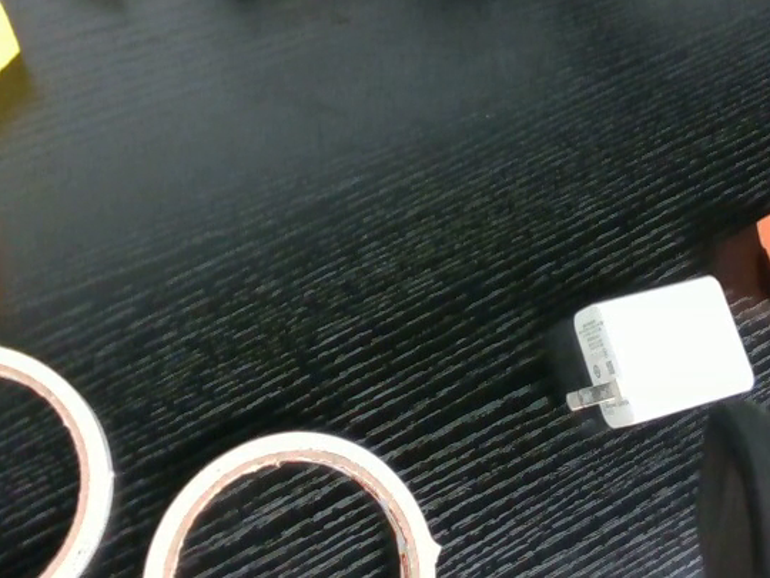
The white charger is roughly 4.7 cm across.
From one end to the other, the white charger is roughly 7.1 cm.
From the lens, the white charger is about 32.3 cm away.
